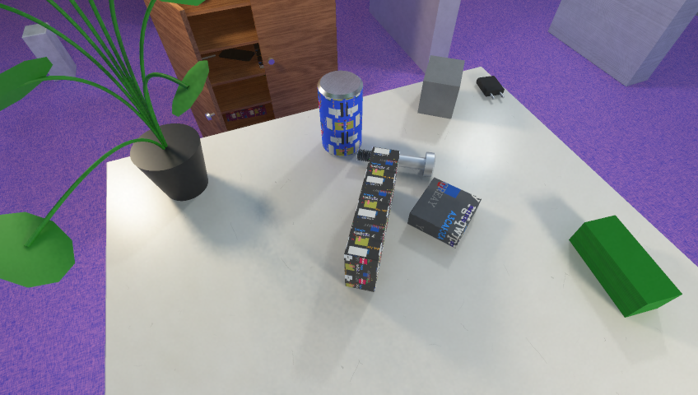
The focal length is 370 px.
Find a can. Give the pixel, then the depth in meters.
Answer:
(341, 112), 0.526 meters

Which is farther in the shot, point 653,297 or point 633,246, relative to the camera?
point 633,246

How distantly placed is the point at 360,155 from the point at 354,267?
0.695 ft

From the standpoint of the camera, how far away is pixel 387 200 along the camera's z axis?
1.453 ft

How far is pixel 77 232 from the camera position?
1407 millimetres

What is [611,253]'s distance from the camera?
1.453 ft

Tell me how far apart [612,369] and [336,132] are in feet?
1.477

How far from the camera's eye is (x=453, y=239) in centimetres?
48.7

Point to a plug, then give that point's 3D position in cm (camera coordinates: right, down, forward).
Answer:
[490,86], at (26.6, -20.9, 69.3)

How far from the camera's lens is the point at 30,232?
31.8 cm

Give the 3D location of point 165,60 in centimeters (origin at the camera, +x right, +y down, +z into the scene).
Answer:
(-106.2, -79.1, 212.0)

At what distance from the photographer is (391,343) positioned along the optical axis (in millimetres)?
422

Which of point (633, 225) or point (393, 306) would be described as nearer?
point (393, 306)

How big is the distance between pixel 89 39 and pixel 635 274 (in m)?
0.651

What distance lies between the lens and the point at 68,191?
0.345 metres

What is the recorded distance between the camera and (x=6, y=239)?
30.7 centimetres

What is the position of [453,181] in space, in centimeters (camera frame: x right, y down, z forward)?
(16.3, -2.5, 57.0)

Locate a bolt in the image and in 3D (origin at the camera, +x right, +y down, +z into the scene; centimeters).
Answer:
(407, 161), at (9.0, -5.5, 56.1)

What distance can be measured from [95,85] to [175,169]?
0.131m

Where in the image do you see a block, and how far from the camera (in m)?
(623, 267), 0.432 m

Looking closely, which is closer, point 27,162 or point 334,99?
point 334,99
